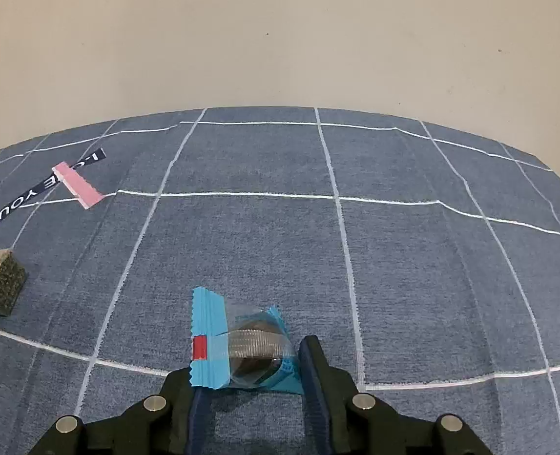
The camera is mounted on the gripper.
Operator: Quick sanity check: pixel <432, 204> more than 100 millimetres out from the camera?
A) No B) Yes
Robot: B) Yes
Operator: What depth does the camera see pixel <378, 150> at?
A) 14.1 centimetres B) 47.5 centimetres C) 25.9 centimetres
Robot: C) 25.9 centimetres
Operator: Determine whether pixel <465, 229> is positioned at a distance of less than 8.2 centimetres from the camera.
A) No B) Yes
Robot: A) No
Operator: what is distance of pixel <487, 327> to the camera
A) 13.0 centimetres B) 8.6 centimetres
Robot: A) 13.0 centimetres
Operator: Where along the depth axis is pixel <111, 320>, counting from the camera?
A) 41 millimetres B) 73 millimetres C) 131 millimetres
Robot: C) 131 millimetres
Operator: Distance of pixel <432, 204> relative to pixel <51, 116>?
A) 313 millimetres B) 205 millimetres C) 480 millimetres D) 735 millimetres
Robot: C) 480 millimetres
